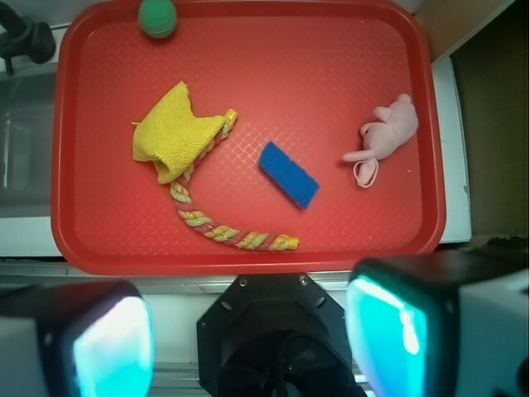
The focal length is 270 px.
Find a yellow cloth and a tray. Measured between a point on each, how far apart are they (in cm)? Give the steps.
Yellow cloth: pixel (175, 131), depth: about 25.1 cm
Tray: pixel (249, 258), depth: about 27.2 cm
Difference in the image plane: about 13.9 cm
Depth difference = 27.2 - 25.1 = 2.1 cm
Straight-line distance = sqrt(difference in the image plane^2 + depth difference^2) = sqrt(13.9^2 + 2.1^2) = 14.1 cm
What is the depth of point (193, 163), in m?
0.277
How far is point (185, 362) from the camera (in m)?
0.275
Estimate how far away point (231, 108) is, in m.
0.288
